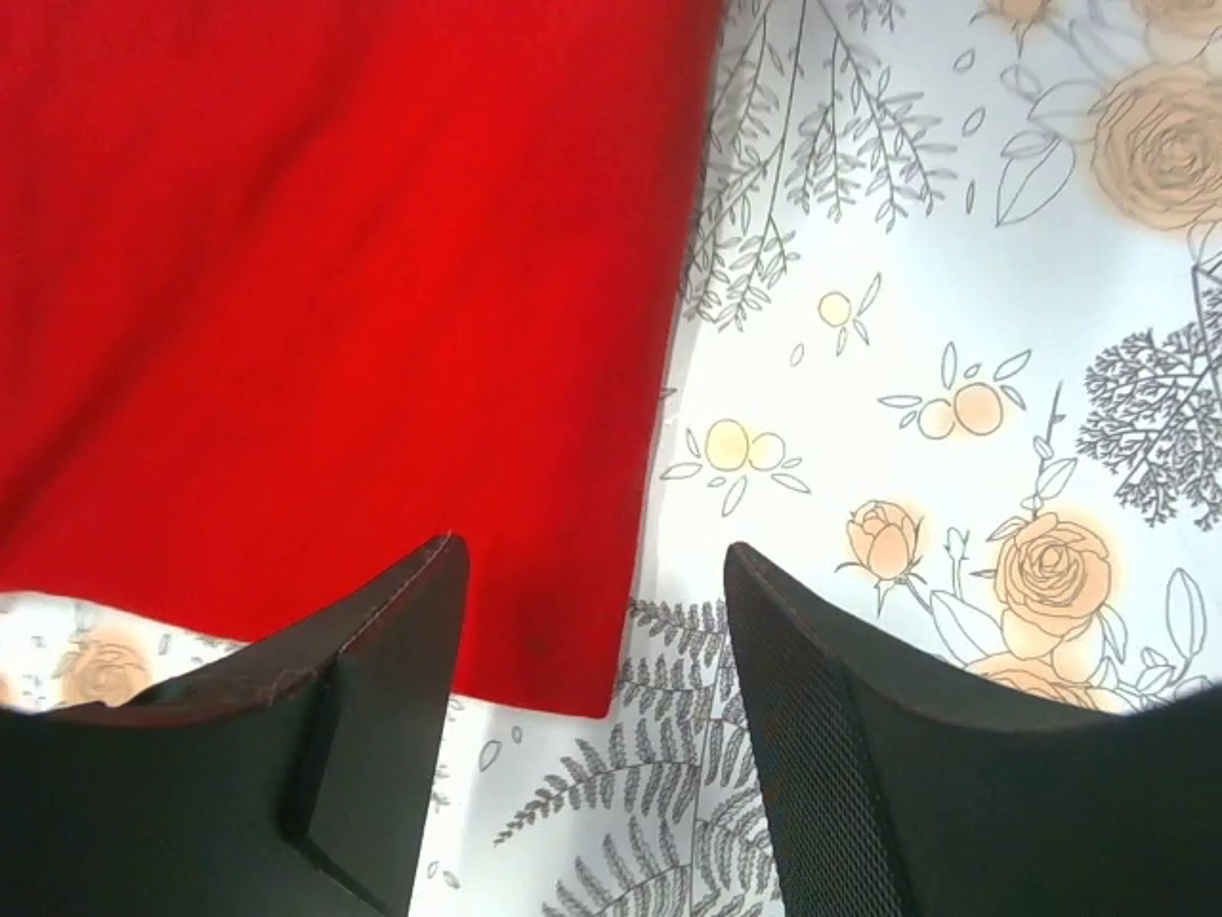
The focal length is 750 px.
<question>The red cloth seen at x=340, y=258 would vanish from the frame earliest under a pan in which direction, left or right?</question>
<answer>Right.</answer>
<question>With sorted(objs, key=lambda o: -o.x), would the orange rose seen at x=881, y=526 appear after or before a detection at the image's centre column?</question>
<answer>Before.</answer>
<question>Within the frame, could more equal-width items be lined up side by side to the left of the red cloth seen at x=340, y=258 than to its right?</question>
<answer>No.</answer>
